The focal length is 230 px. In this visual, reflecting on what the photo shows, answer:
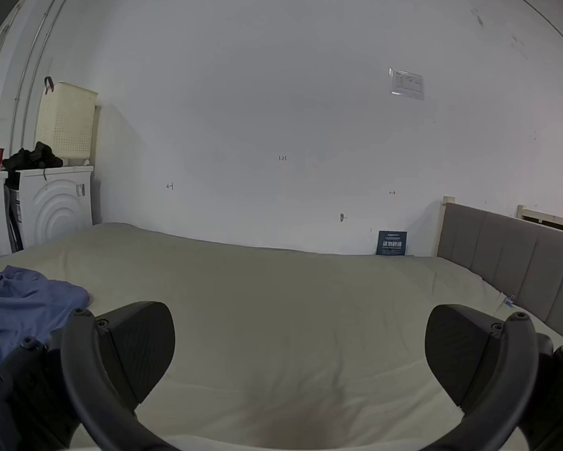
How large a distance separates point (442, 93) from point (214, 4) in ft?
5.079

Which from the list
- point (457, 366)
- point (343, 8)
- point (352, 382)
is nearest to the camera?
point (457, 366)

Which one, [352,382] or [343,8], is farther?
[343,8]

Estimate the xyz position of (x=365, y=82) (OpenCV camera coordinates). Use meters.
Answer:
(0.443, -0.759, 0.983)

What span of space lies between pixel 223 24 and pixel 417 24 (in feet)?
4.015

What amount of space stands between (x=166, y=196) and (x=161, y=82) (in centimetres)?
70.0

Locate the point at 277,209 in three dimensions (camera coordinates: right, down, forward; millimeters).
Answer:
(-20, -84, 1179)

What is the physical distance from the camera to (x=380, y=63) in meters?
0.945

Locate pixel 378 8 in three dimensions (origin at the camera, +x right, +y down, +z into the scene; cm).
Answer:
(56.8, -130.5, 83.8)

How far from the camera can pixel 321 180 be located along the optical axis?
1129 mm

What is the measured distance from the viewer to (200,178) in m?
1.178

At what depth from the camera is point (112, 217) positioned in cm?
129.2

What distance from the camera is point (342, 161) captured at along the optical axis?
109.7cm

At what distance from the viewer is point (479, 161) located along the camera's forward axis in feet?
3.303

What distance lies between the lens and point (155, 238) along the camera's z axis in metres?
1.103

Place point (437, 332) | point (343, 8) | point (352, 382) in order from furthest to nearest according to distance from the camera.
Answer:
point (343, 8) > point (352, 382) > point (437, 332)

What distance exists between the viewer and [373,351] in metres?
0.457

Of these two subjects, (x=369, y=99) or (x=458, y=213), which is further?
(x=369, y=99)

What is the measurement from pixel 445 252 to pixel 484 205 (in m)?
0.523

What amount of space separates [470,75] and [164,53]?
2.007 m

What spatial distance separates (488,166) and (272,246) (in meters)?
1.467

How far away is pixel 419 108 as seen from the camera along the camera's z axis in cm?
98.5
